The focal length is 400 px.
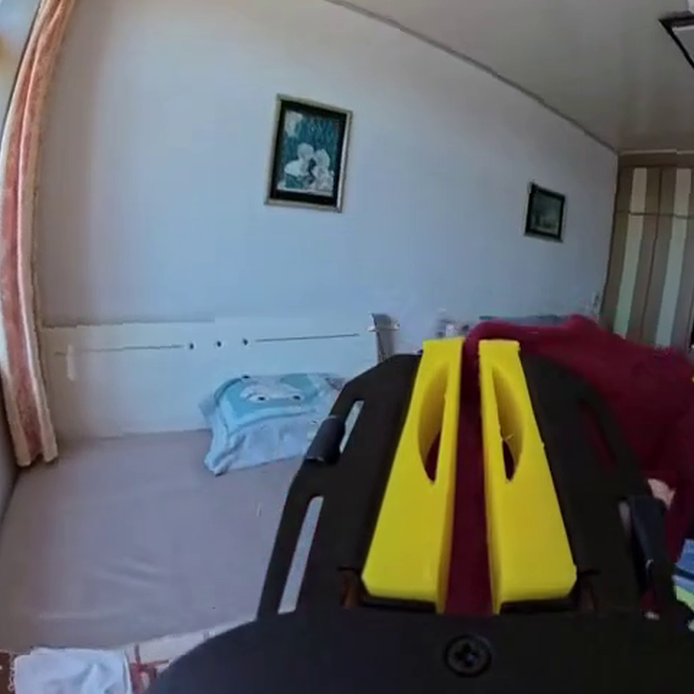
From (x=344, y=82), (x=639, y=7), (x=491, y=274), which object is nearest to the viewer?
(x=639, y=7)

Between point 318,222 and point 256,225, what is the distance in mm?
462

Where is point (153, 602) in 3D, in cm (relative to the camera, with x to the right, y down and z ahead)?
(-72.2, 86.0, 120.3)

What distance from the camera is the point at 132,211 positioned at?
7.838ft

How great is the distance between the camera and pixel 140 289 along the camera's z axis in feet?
8.233

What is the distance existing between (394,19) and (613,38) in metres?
1.766

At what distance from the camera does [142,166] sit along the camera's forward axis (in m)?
2.349

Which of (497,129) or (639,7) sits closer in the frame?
(639,7)

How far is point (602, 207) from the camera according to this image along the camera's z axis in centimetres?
451.4

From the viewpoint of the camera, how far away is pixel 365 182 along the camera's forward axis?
3.020m

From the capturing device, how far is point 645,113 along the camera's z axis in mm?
3084

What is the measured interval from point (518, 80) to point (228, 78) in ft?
8.988

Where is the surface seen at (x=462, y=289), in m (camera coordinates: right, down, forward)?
(1.061, -0.542, 3.635)

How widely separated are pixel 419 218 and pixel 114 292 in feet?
7.819

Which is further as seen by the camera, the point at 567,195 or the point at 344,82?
the point at 567,195

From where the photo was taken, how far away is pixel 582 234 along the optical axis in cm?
440.6

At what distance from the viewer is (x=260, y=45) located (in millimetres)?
2430

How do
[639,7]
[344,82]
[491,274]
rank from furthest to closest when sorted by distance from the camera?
[491,274] > [344,82] > [639,7]

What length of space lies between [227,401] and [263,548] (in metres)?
1.185

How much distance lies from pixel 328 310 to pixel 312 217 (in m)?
0.706

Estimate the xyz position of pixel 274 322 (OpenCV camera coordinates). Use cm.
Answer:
(-51.4, -16.9, 288.4)

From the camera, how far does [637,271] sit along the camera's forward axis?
4.506m

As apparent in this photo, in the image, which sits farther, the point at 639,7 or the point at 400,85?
the point at 400,85
